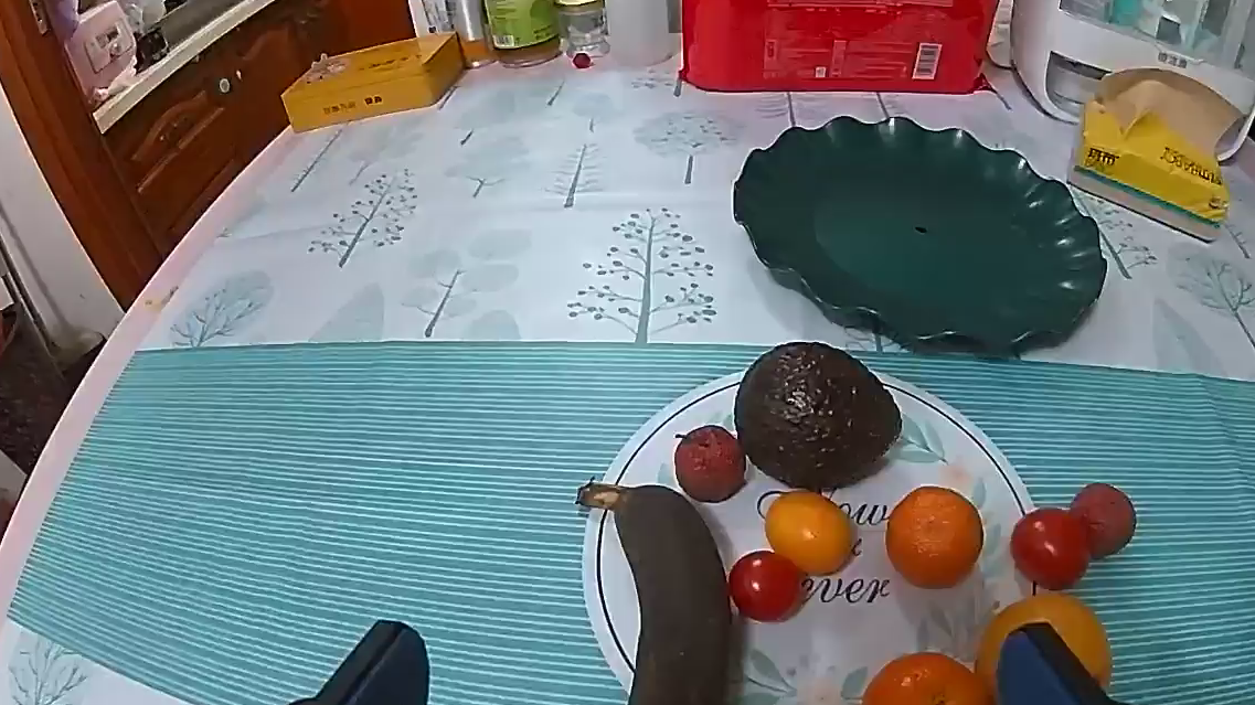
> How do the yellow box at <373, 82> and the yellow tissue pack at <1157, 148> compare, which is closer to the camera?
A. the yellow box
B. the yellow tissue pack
B. the yellow tissue pack
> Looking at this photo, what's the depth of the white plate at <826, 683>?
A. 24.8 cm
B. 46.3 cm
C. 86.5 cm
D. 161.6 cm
A. 24.8 cm
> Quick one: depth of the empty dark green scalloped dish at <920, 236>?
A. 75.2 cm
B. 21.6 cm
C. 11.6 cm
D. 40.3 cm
D. 40.3 cm
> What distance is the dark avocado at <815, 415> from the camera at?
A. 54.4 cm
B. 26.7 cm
B. 26.7 cm
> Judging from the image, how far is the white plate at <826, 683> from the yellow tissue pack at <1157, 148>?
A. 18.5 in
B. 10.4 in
A. 18.5 in
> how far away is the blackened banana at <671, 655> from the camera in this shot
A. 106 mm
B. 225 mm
B. 225 mm
